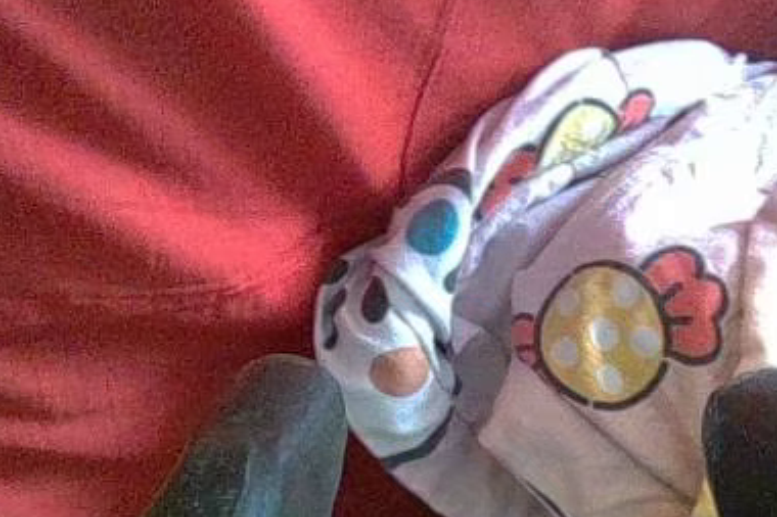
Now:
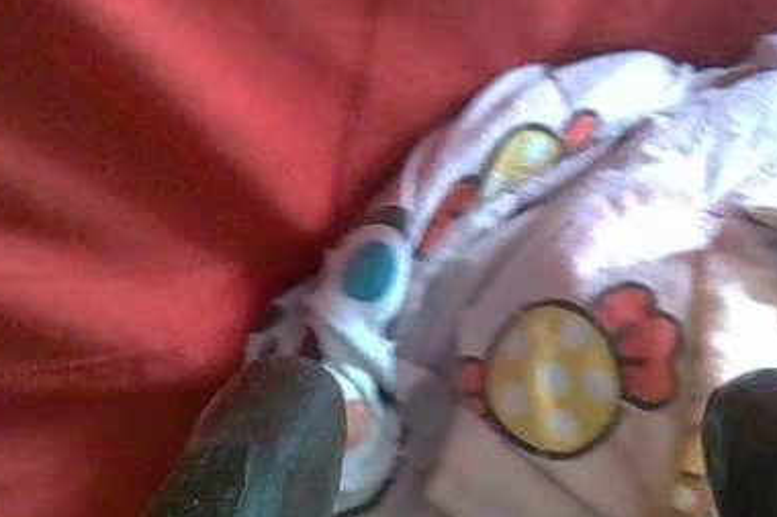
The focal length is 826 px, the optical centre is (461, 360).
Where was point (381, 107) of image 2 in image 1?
[450, 75]
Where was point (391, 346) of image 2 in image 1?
[450, 299]
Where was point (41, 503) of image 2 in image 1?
[125, 428]
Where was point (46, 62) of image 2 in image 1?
[168, 4]
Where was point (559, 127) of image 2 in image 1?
[615, 104]
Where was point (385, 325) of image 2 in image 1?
[445, 279]
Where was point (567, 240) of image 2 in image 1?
[620, 207]
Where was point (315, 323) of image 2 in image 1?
[382, 274]
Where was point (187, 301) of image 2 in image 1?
[266, 244]
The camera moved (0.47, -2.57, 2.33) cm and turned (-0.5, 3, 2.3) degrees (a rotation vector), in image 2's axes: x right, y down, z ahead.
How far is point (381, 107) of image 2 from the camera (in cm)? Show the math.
Same point in image 1: (450, 75)
Lens distortion: small
Without the rotation = (450, 75) rotated by (0.5, -3, -2.3) degrees = (395, 68)
Parallax in y = 68 - 107 = -39 px
Pixels from centre = 68 - 360 = -292 px
Depth = (focal length * move down - pixels from centre * move ahead) / parallax = (826 * (-2.57) - (-292) * 2.33) / (-39) = (-2122.82 - (-680.36)) / (-39) = -1442.46 / (-39) = 37.0 cm
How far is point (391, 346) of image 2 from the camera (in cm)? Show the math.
Same point in image 1: (450, 299)
Lens distortion: small
Without the rotation = (450, 299) rotated by (0.5, -3, -2.3) degrees = (404, 293)
Parallax in y = 293 - 346 = -53 px
Pixels from centre = 293 - 360 = -67 px
Depth = (focal length * move down - pixels from centre * move ahead) / parallax = (826 * (-2.57) - (-67) * 2.33) / (-53) = (-2122.82 - (-156.11)) / (-53) = -1966.71 / (-53) = 37.1 cm
